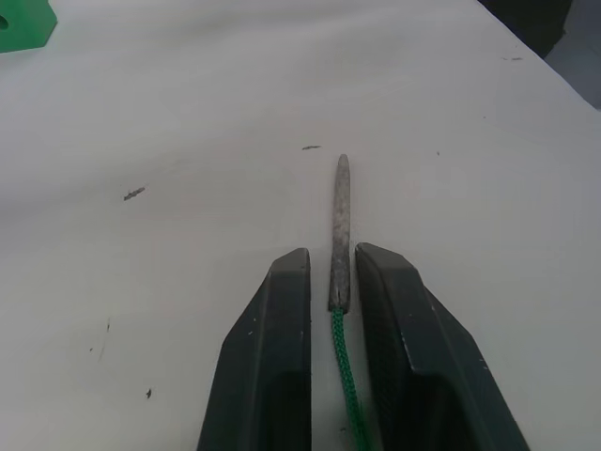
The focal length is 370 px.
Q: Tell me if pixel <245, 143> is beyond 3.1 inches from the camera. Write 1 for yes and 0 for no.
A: 1
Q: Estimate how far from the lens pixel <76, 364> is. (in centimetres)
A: Roughly 9.1 centimetres from the viewpoint.
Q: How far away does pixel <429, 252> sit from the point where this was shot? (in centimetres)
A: It's roughly 10.0 centimetres from the lens.
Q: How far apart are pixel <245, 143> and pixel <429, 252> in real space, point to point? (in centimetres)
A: ~7.3 centimetres
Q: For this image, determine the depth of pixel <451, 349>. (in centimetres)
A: Depth: 6.2 centimetres.
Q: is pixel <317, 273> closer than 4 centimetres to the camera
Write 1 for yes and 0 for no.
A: 0
